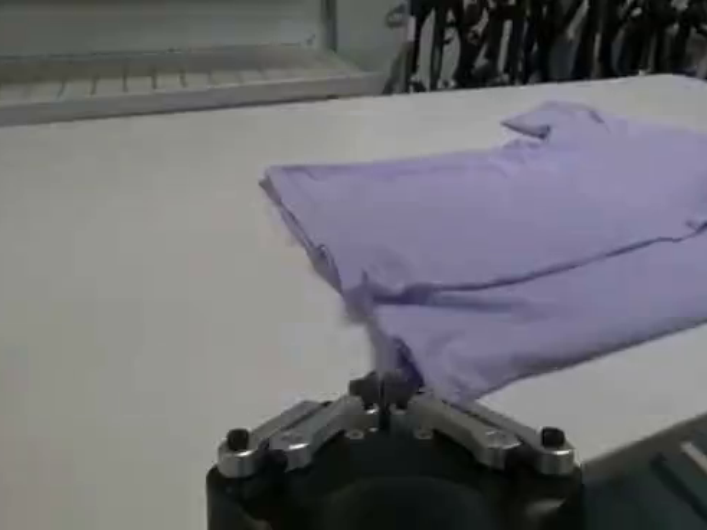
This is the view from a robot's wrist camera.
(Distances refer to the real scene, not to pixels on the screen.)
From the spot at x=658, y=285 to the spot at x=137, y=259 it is 37.0 cm.
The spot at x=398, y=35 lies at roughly 137.4 cm from the camera.
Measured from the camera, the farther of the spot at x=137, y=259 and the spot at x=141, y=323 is the spot at x=137, y=259.
